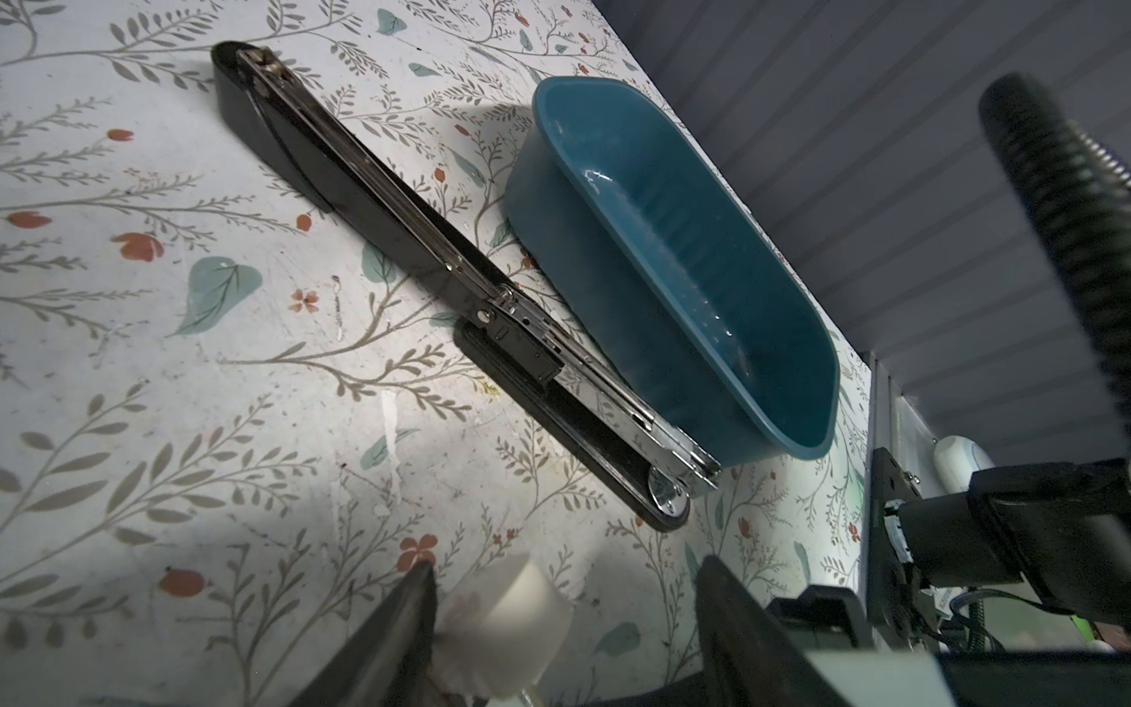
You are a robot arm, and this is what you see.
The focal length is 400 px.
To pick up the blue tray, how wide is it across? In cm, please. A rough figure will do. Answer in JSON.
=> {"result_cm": 22}
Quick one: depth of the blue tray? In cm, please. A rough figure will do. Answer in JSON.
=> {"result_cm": 31}
